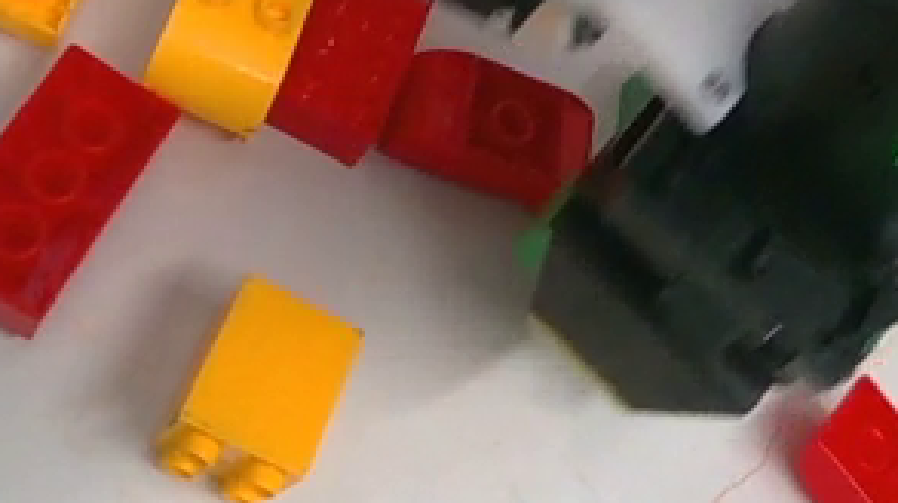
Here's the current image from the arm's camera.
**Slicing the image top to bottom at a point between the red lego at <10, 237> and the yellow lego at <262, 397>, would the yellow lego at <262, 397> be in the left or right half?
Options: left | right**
right

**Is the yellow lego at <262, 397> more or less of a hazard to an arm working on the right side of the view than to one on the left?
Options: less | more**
less

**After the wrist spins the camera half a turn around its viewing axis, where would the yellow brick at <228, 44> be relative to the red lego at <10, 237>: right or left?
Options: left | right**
left

